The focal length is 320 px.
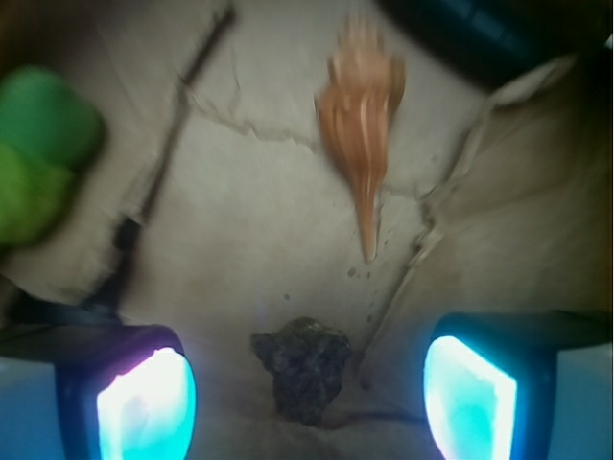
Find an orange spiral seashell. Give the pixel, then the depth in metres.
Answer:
(362, 125), 0.091 metres

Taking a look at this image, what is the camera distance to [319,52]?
0.377ft

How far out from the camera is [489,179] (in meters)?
0.110

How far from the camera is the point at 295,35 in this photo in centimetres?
11.5

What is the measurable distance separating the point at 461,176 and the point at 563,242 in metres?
0.050

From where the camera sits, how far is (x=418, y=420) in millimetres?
122

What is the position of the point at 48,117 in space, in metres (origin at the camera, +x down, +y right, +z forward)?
(-0.037, -0.077, 0.094)

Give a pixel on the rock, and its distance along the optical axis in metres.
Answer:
(305, 369), 0.101 metres

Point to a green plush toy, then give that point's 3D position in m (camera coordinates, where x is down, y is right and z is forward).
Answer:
(38,162), at (-0.023, -0.081, 0.095)

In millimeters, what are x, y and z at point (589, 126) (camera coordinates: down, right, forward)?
(-40, 109, 104)

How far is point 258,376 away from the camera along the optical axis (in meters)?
0.127

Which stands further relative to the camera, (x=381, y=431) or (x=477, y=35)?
(x=381, y=431)

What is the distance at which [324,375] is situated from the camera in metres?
0.103

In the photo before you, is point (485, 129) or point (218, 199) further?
point (218, 199)

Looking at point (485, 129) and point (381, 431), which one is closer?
point (485, 129)

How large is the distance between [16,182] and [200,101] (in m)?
0.067

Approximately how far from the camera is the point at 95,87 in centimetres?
11.8

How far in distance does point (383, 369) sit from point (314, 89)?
0.361 feet

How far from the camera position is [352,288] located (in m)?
0.123

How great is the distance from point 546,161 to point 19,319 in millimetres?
219
